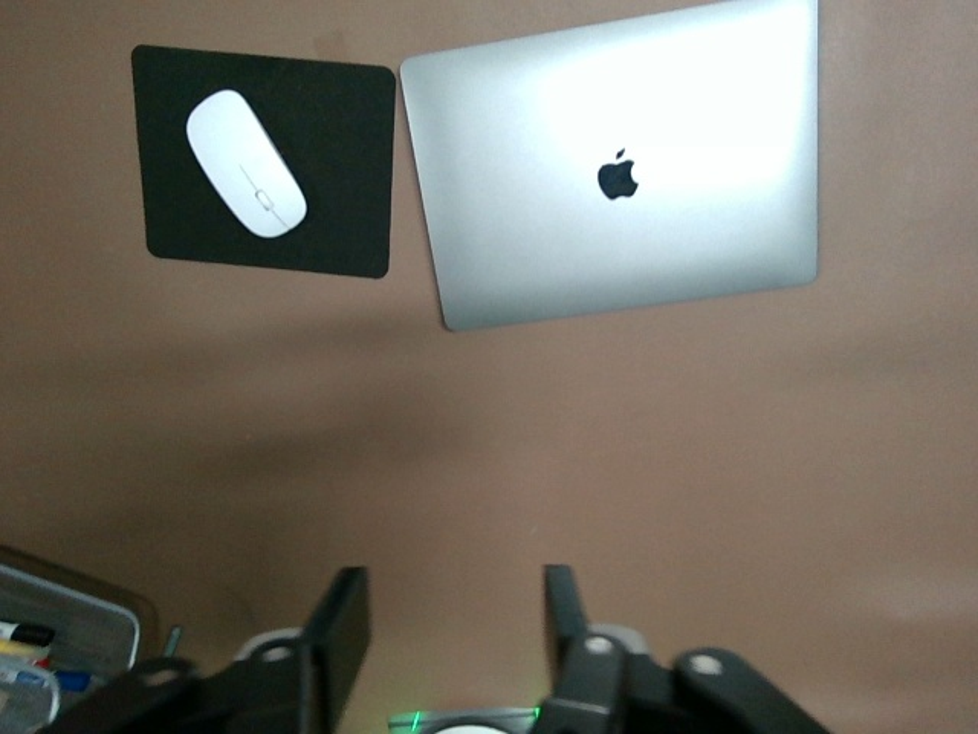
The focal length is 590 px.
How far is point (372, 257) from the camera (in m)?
0.490
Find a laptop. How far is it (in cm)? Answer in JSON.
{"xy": [622, 164], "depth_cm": 45.4}
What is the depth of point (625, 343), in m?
0.500
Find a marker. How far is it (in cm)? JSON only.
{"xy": [38, 635], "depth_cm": 56.6}
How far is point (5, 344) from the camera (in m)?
0.530
